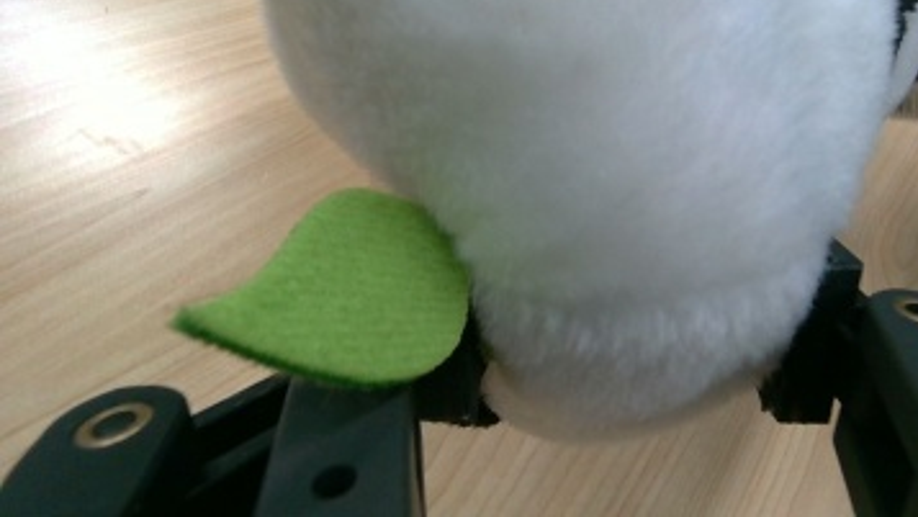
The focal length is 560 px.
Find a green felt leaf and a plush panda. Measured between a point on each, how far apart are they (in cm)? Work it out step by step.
Green felt leaf: at (351, 309), depth ≈ 5.9 cm
Plush panda: at (610, 73), depth ≈ 5.5 cm
Difference across the image ≈ 3.6 cm
Depth difference = 5.9 - 5.5 = 0.4 cm
Distance = √(difference across the image² + depth difference²) = √(3.6² + 0.4²) = 3.6 cm
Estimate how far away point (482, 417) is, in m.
0.085
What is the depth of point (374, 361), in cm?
5.8
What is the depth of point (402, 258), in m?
0.065
